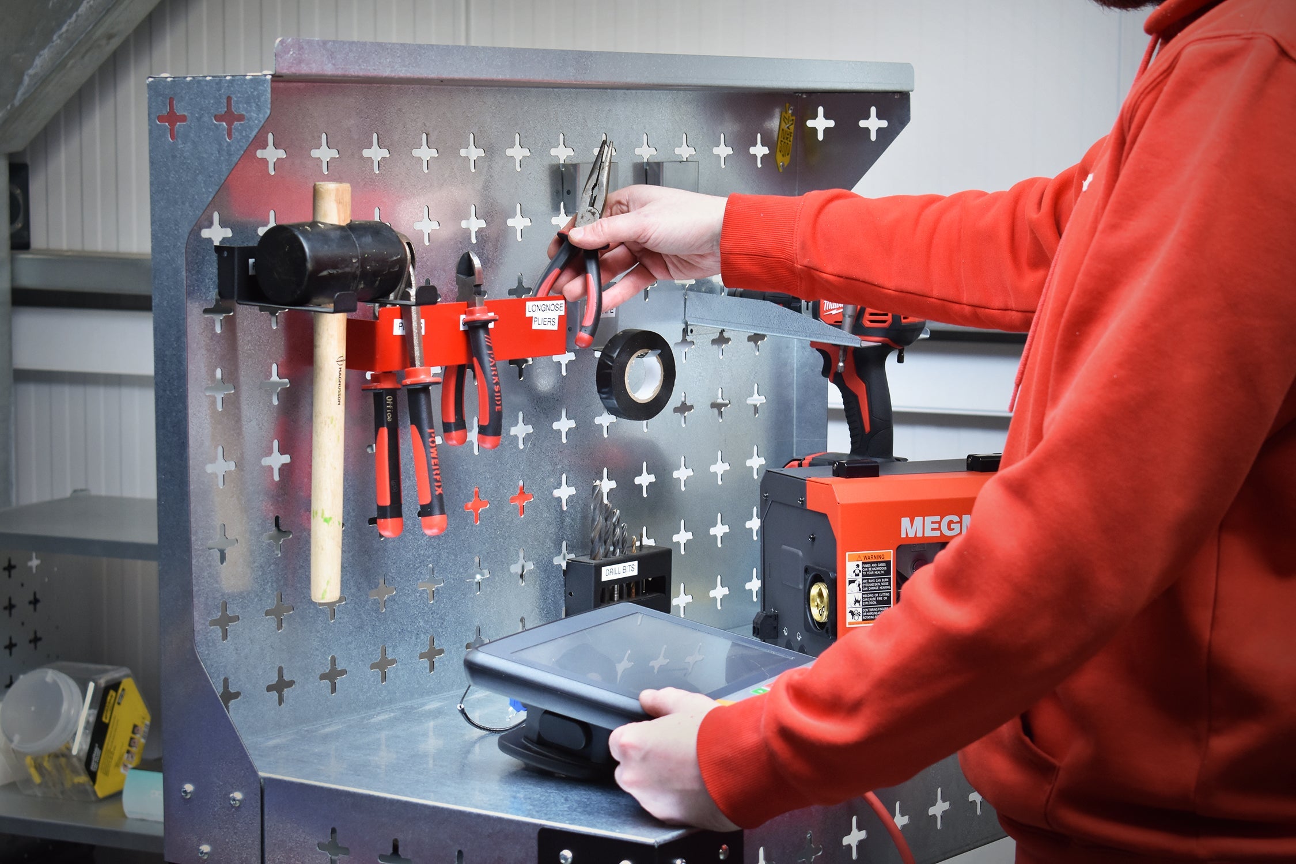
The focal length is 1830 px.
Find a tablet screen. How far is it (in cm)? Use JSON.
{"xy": [654, 656], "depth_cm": 146.3}
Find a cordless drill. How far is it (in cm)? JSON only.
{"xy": [863, 376], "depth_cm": 184.8}
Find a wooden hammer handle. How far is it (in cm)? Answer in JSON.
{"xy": [327, 420], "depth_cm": 143.0}
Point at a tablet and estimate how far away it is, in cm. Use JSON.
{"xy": [622, 662], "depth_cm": 143.5}
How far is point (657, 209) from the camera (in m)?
1.614
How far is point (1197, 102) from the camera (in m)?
1.059
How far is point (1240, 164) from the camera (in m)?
1.037
